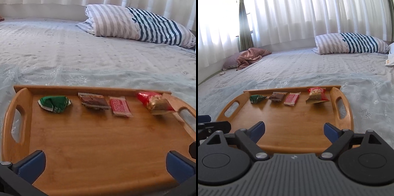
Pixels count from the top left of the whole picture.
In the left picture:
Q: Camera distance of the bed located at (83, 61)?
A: 60.4 cm.
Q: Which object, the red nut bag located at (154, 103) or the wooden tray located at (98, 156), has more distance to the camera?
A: The red nut bag.
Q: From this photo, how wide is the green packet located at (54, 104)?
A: 3.0 cm.
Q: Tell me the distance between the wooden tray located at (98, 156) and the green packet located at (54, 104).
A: 12.4 cm.
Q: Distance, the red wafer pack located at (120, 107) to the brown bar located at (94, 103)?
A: 5.6 cm.
